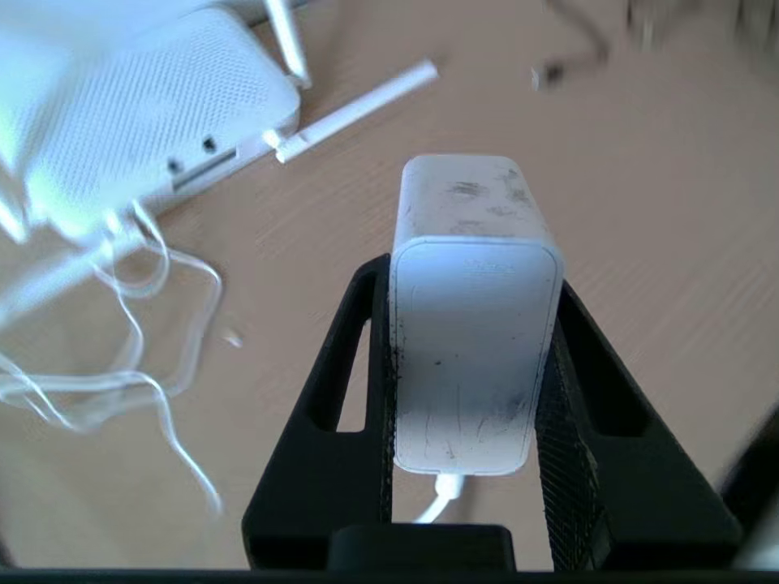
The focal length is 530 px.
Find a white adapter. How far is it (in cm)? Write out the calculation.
Position in the image: (478, 258)
Edges: (390, 312), (555, 317)
Span in pixels = √((555 − 390)² + (317 − 312)²) = 165 px
Physical span ≈ 3.1 cm
Distance = focal length × physical span / span in pixels = 530 × 3.1 / 165 = 10.0 cm
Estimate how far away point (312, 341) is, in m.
0.41
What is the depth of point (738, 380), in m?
0.46
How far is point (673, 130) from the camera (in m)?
0.55
